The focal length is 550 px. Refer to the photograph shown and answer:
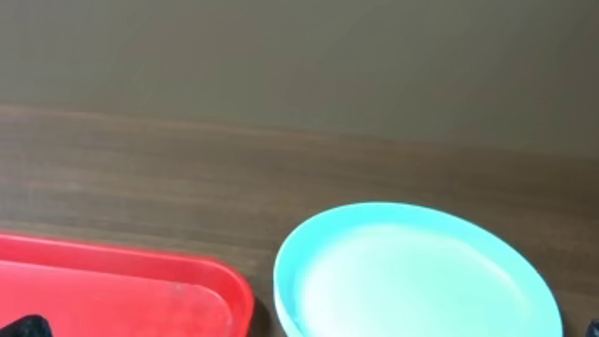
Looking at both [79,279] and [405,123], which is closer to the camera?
[79,279]

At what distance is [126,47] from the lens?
1.981ft

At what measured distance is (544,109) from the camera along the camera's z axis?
0.593 meters

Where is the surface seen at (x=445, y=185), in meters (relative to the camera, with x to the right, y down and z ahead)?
(0.146, 0.016, 0.538)

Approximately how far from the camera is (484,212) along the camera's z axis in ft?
1.629

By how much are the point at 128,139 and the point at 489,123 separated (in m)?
0.397

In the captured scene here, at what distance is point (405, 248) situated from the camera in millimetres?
415

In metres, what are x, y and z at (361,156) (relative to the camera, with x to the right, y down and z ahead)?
(0.067, -0.013, 0.584)

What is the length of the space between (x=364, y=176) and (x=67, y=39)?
1.187ft

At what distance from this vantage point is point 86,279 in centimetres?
38.4

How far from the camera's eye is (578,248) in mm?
453

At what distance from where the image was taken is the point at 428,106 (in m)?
0.604

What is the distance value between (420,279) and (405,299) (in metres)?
0.024

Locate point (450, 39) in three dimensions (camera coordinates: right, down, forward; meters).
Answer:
(0.160, -0.137, 0.565)

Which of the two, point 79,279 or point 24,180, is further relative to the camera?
point 24,180

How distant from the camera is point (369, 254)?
409 mm

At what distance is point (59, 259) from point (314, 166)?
25.7 centimetres

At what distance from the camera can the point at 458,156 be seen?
59.8 centimetres

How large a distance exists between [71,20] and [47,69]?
0.069 metres

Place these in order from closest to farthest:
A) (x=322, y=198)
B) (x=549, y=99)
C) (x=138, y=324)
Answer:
1. (x=138, y=324)
2. (x=322, y=198)
3. (x=549, y=99)

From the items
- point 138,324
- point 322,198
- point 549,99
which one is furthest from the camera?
point 549,99

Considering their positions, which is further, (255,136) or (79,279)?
(255,136)

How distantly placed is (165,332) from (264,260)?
97mm
